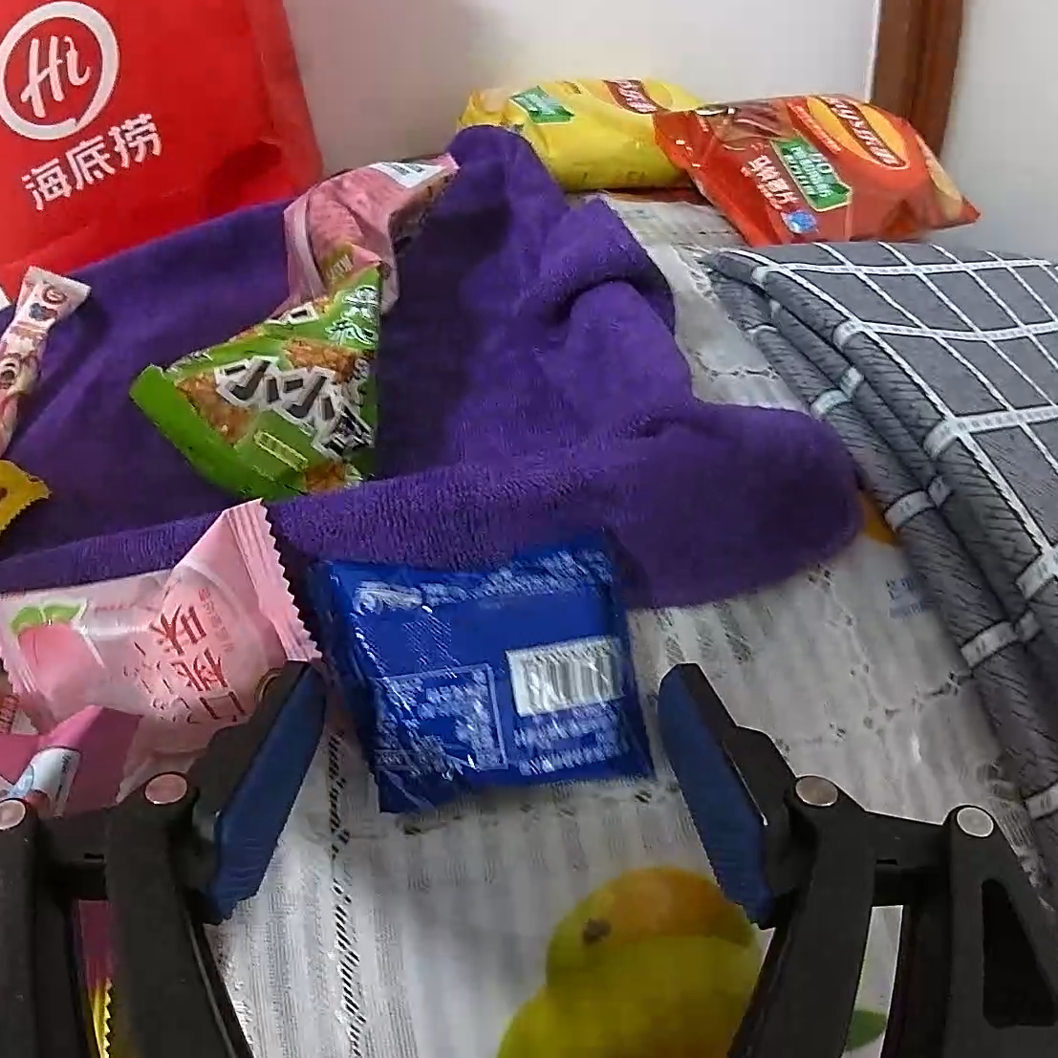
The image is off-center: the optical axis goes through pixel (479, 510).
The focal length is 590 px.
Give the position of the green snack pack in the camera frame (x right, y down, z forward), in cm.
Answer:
(-4.9, -2.3, 12.2)
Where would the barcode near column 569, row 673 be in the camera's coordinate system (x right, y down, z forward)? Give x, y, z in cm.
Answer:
(1.4, 2.9, 10.8)
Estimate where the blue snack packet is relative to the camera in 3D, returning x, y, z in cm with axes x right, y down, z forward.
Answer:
(-0.4, 2.9, 10.6)
